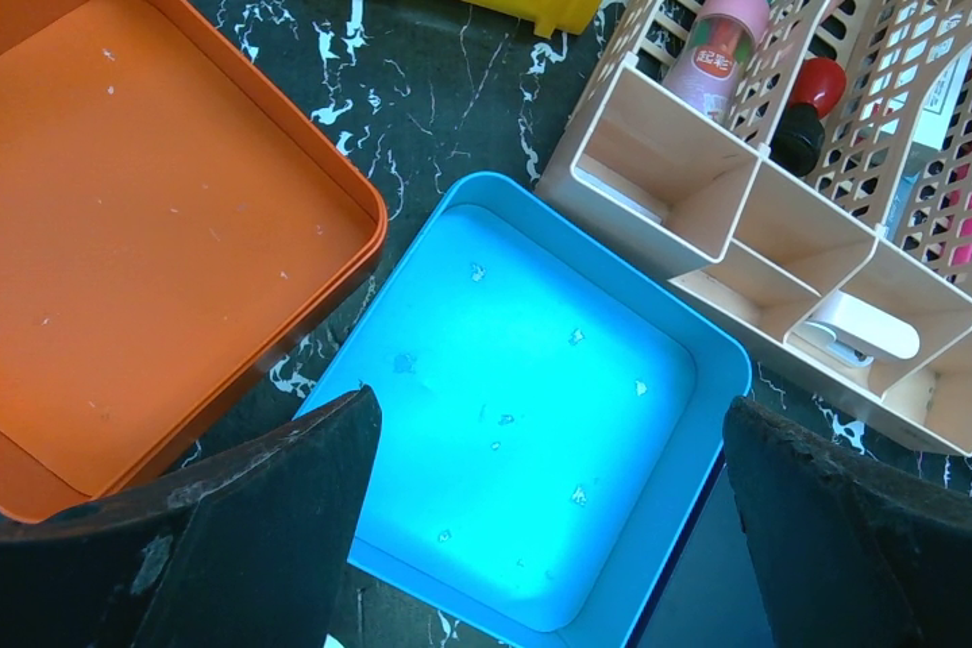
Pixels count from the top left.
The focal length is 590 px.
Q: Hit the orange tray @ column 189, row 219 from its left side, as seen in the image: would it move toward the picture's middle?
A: Yes
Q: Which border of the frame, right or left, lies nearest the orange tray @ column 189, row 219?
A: Left
